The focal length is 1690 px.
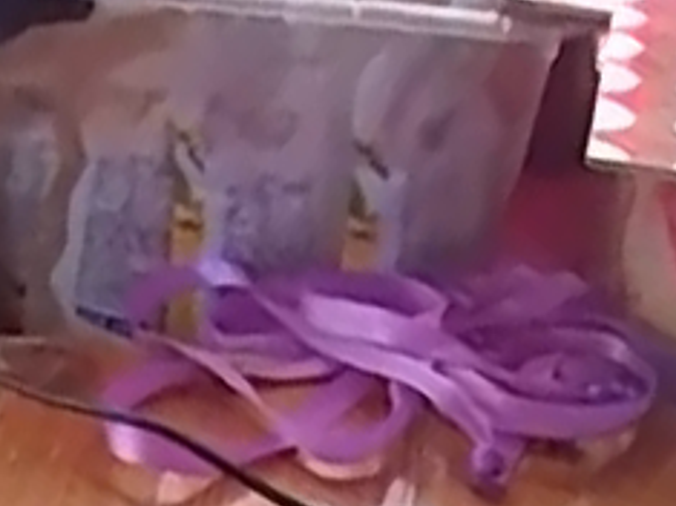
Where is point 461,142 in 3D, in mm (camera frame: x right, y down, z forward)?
(43, -38, 591)

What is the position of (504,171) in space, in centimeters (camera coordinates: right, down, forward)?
(5.7, -2.8, 57.6)

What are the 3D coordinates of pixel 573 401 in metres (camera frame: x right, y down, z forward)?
(0.067, 0.042, 0.480)

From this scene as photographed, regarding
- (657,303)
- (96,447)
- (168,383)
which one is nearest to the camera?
(96,447)

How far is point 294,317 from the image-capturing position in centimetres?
50.9

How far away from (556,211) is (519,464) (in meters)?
0.13

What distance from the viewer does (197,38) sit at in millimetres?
542

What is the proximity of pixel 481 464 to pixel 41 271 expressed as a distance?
0.19 metres

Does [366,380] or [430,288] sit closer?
[366,380]

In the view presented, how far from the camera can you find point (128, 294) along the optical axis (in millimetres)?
565

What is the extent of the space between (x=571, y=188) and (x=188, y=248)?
4.96 inches

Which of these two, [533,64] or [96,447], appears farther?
[533,64]

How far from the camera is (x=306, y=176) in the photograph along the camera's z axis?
0.55 m

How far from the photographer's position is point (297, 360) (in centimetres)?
49.9

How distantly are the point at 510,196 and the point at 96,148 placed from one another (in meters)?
0.14

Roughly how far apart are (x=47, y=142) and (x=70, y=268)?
0.146 feet

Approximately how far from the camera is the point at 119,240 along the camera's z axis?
559 mm

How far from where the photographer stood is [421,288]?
535 millimetres

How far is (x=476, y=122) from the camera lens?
0.58 metres

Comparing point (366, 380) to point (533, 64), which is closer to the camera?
point (366, 380)

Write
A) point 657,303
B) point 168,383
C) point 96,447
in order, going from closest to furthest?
point 96,447, point 168,383, point 657,303

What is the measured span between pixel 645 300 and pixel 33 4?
0.21m

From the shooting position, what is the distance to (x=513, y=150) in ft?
1.85
